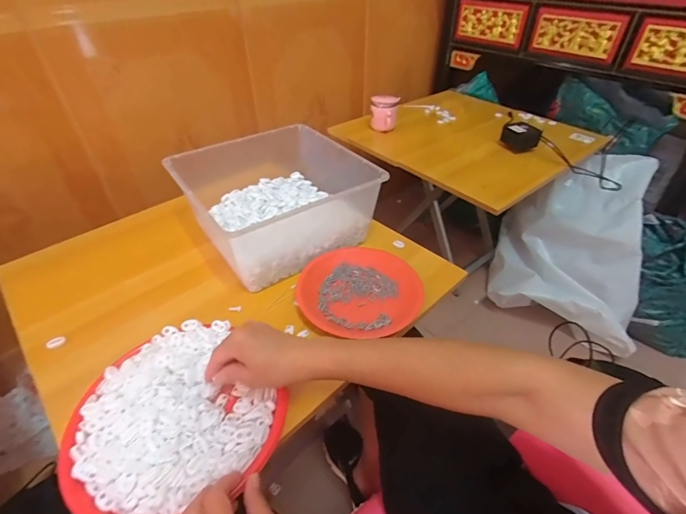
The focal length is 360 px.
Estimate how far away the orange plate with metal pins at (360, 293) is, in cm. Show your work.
Edges: (295, 292), (424, 292)
Physical size ≈ 21.5 cm
Size in pixels = 424 - 295 = 129 px
Distance = focal length · physical size / size in pixels = 360 · 21.5 / 129 = 60.0 cm
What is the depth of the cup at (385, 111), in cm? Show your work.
Edges: (385, 95), (385, 132)
Physical size ≈ 11.0 cm
Size in pixels = 132 - 95 = 37 px
Distance = focal length · physical size / size in pixels = 360 · 11.0 / 37 = 107.0 cm
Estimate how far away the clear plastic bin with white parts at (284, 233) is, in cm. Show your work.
Edges: (216, 249), (386, 171)
Physical size ≈ 34.9 cm
Size in pixels = √((386 - 216)² + (249 - 171)²) = 187 px
Distance = focal length · physical size / size in pixels = 360 · 34.9 / 187 = 67.2 cm
